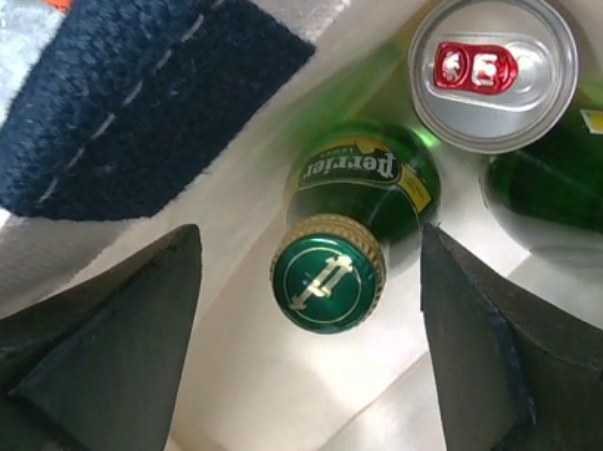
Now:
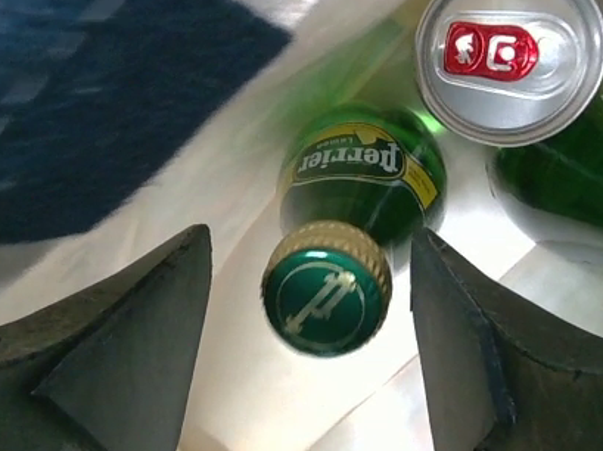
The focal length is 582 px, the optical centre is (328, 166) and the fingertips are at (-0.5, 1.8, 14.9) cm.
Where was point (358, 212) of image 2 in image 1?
[358, 211]
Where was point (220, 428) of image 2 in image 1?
[227, 436]
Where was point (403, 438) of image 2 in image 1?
[403, 443]
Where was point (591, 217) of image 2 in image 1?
[569, 218]
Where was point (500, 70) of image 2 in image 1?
[484, 84]
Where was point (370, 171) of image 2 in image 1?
[369, 176]
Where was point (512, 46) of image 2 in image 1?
[494, 63]
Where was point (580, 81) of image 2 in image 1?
[555, 95]
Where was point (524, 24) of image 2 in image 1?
[504, 44]
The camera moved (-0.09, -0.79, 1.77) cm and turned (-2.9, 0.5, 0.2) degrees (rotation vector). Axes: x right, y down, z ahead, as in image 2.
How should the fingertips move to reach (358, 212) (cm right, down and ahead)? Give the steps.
In image 1: (358, 211)
Lens distortion: small
Without the rotation = (358, 211) rotated by (2.9, -0.5, -0.2) degrees = (353, 181)
Shift in y = 181 − 212 = -31 px
Pixels from centre = 181 − 166 = 15 px
Depth = (focal length × move down − pixels from centre × move ahead) ÷ shift = (582 × (-0.79) − 15 × 1.77) ÷ (-31) = (-459.78 − 26.55) ÷ (-31) = -486.33 ÷ (-31) = 15.7 cm
Right of the camera = (x − centre x) × depth ÷ focal length = (358 − 328) × 15.7 ÷ 582 = 0.8 cm
Down from the camera = (y − centre y) × depth ÷ focal length = (212 − 166) × 15.7 ÷ 582 = 1.2 cm
From the fingertips = (right, down, depth) − fingertips = (0.8, 1.2, 15.7) − (-0.5, 1.8, 14.9) = (1.3, -0.6, 0.8) cm
Between the fingers? maybe
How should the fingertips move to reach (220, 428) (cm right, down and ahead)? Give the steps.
In image 1: (227, 436)
Lens distortion: small
Without the rotation = (227, 436) rotated by (2.9, -0.5, -0.2) degrees = (225, 402)
Shift in y = 402 − 428 = -26 px
Pixels from centre = 402 − 166 = 236 px
Depth = (focal length × move down − pixels from centre × move ahead) ÷ shift = (582 × (-0.79) − 236 × 1.77) ÷ (-26) = (-459.78 − 417.72) ÷ (-26) = -877.5 ÷ (-26) = 33.8 cm
Right of the camera = (x − centre x) × depth ÷ focal length = (220 − 328) × 33.8 ÷ 582 = -6.3 cm
Down from the camera = (y − centre y) × depth ÷ focal length = (428 − 166) × 33.8 ÷ 582 = 15.2 cm
From the fingertips = (right, down, depth) − fingertips = (-6.3, 15.2, 33.8) − (-0.5, 1.8, 14.9) = (-5.8, 13.4, 18.9) cm
Between the fingers? no
